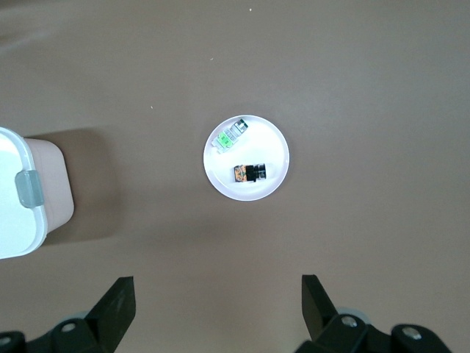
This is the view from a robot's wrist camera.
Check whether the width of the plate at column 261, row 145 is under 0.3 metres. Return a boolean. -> true
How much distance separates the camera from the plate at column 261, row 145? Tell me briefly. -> The plate at column 261, row 145 has a depth from the camera of 24.5 inches.
